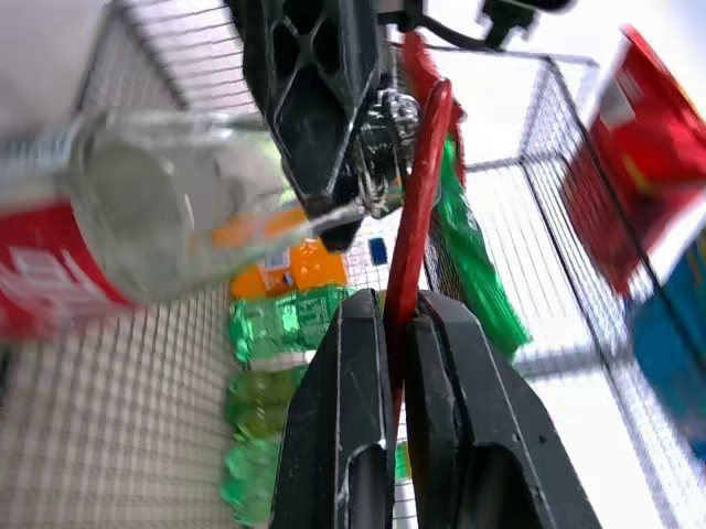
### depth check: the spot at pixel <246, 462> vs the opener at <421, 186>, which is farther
the spot at pixel <246, 462>

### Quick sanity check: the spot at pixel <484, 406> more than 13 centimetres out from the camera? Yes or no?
no

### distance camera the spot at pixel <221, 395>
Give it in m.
around 0.360 metres

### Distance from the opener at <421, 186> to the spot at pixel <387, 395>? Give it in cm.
around 3.7 centimetres

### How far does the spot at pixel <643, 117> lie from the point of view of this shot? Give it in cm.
around 31.8 centimetres

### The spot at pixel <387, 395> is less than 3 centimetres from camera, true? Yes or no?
no

